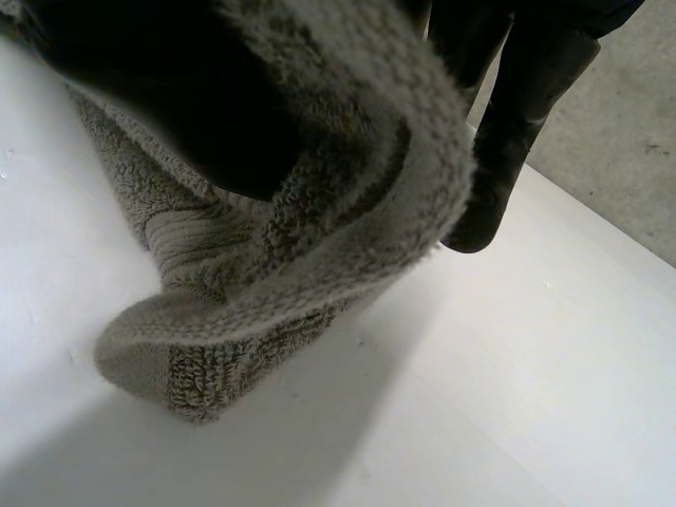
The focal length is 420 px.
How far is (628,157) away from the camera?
55.8 cm

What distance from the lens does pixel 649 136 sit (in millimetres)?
541

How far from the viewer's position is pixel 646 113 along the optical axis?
53.6cm

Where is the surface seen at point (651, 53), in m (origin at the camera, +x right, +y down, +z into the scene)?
(0.399, -0.248, 0.519)

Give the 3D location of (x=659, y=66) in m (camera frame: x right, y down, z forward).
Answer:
(0.408, -0.231, 0.518)

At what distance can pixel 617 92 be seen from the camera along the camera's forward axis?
546 millimetres

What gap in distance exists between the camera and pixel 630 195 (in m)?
0.568

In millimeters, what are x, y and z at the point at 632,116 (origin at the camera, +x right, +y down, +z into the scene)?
(394, -176, 545)

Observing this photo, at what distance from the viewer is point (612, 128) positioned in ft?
1.836

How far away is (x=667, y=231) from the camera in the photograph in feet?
1.829

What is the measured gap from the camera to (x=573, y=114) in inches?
22.78

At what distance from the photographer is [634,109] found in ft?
1.777
